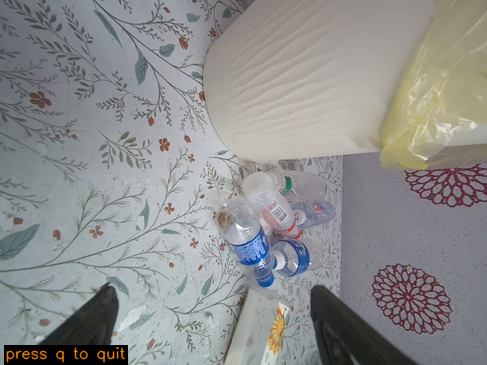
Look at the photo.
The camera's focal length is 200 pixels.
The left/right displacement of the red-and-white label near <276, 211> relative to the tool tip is 107 mm to the right.
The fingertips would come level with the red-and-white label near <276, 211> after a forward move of 229 mm.
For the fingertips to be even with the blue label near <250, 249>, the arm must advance 165 mm.
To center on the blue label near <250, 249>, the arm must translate right.
